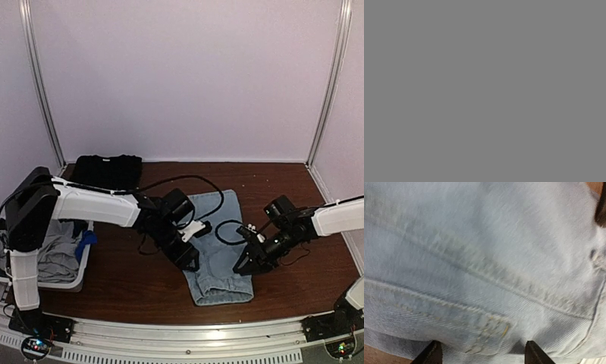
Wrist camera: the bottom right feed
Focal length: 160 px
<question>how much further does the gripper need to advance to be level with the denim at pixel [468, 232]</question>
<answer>Approximately 3 centimetres.</answer>
